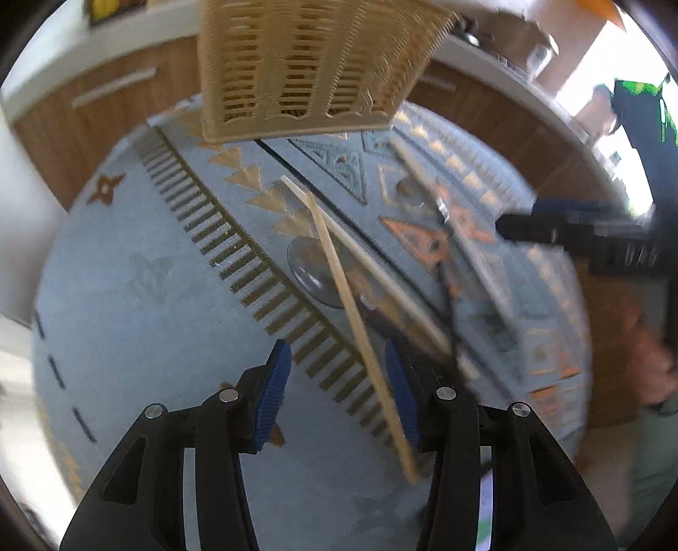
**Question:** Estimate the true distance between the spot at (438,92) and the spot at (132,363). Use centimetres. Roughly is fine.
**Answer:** 54

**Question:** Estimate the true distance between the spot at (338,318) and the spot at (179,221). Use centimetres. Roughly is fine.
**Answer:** 12

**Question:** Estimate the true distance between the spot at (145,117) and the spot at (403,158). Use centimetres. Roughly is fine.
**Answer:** 36

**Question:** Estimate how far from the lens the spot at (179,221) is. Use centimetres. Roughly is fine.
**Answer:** 15

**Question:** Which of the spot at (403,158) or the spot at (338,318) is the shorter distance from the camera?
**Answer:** spot at (338,318)

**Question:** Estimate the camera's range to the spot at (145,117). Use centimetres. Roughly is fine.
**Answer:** 24

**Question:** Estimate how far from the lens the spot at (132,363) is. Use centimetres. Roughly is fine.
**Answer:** 11

